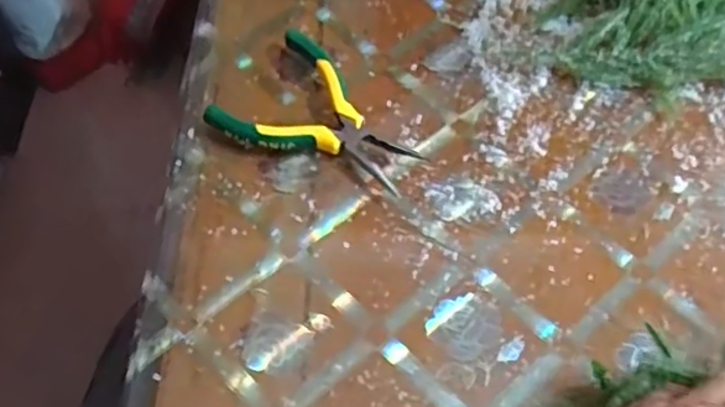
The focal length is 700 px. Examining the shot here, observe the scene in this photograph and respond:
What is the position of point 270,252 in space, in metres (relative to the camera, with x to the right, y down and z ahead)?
(-0.062, 0.033, 0.471)

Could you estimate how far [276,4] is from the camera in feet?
1.87

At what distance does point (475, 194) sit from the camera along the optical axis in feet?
1.65

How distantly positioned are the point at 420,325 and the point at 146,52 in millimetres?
829

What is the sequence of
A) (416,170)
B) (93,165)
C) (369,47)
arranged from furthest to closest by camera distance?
(93,165)
(369,47)
(416,170)

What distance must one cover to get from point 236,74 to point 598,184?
0.923 feet

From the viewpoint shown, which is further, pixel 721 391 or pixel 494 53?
pixel 494 53

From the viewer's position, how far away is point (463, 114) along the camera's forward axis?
0.54 m

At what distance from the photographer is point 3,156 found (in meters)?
1.03

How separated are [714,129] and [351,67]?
285 millimetres

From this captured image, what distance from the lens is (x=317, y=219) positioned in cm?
48.2

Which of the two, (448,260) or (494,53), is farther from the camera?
(494,53)

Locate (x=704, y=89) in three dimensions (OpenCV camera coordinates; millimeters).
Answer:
(273, -91, 566)

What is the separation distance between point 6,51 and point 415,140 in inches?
28.63

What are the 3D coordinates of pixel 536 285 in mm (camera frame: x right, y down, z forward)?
(116, 54, 473)

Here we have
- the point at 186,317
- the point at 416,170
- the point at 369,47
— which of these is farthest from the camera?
the point at 369,47

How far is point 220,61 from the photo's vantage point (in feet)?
1.77

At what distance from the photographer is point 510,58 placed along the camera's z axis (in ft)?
1.85

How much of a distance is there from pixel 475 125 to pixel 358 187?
0.11 m

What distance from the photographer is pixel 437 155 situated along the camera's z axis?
0.52 meters

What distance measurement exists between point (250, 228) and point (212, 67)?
141 millimetres

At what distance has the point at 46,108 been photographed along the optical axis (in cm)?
108.1

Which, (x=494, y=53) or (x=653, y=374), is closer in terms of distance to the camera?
(x=653, y=374)
